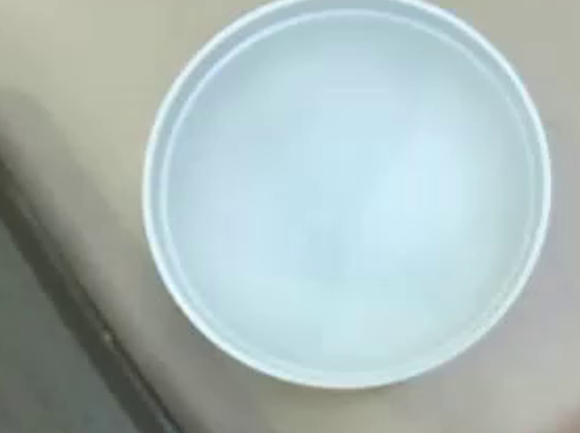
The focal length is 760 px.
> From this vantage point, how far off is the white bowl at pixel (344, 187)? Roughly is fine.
25 centimeters
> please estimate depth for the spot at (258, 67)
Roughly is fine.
26 centimeters
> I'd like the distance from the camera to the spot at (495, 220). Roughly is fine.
25 centimeters
